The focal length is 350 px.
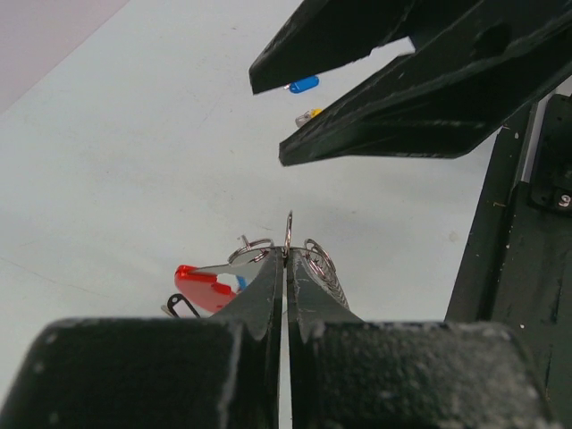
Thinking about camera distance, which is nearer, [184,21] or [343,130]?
[343,130]

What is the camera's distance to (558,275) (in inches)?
14.99

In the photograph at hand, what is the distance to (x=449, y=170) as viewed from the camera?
18.06 inches

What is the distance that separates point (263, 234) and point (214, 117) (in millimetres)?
212

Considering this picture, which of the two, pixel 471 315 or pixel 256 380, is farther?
pixel 471 315

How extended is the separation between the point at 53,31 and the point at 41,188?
287 millimetres

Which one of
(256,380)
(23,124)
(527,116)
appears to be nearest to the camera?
(256,380)

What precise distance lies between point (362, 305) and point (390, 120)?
0.925ft

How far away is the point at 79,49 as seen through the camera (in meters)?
0.61

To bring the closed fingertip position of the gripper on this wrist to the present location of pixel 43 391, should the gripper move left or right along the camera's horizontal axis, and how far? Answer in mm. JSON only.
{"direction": "left", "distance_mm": 20}

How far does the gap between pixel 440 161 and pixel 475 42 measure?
1.320 feet

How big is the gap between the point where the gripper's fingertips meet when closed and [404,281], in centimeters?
28.0

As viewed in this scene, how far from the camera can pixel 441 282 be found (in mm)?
389

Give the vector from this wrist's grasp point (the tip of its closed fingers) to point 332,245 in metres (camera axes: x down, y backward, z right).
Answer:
(0.016, -0.264, 0.053)

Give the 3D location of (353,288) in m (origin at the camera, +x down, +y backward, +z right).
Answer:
(0.079, -0.389, 0.072)

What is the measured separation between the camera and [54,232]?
0.45 meters

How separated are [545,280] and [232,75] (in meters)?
0.51

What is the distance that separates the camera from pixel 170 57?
593mm

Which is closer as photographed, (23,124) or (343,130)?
(343,130)

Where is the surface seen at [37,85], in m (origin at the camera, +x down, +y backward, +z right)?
(-0.220, -0.576, -0.420)

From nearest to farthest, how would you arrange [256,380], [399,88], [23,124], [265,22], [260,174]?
1. [256,380]
2. [399,88]
3. [260,174]
4. [23,124]
5. [265,22]

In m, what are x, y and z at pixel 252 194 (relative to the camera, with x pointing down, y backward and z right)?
(-0.030, -0.454, -0.048)

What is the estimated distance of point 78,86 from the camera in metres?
0.57

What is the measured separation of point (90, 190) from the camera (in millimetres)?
473

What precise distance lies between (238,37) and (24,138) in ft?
1.24

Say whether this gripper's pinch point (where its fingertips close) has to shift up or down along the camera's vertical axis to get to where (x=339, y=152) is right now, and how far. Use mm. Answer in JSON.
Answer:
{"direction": "up", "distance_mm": 44}

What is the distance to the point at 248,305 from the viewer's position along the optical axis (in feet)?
0.29
